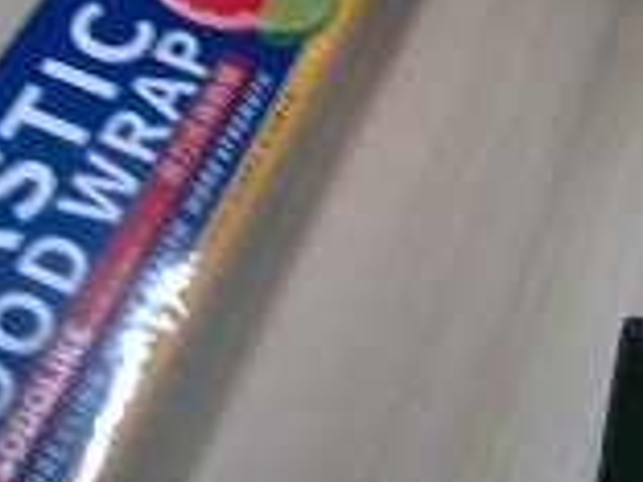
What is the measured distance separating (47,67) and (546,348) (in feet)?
0.42

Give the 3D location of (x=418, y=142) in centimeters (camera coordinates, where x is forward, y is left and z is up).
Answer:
(22.8, -2.2, 2.4)

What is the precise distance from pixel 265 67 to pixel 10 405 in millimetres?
74

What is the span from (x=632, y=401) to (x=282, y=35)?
0.310 ft

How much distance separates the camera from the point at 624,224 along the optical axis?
0.23 meters

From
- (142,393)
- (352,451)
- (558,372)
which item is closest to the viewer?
(142,393)

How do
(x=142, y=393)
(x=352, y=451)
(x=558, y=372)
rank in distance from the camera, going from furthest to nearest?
(x=558, y=372)
(x=352, y=451)
(x=142, y=393)

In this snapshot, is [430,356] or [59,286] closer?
[59,286]

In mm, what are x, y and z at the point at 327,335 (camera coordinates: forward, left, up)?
(198, -1, -21)

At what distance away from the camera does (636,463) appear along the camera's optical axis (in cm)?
9.4

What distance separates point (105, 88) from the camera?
5.83 inches

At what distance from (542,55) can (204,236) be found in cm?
14.1

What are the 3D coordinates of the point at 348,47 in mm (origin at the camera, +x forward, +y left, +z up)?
(236, -6, 49)

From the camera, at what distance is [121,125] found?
14.5 cm

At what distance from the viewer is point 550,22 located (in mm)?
257

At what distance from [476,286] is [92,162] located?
0.343 feet

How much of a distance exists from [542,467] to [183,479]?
78 millimetres

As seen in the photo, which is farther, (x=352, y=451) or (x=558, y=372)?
(x=558, y=372)

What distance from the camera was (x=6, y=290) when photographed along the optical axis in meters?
0.13

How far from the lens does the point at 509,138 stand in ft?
0.77

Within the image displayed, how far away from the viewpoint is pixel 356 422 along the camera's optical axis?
0.19m

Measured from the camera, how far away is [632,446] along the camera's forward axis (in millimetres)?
95

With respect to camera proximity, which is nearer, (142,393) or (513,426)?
(142,393)
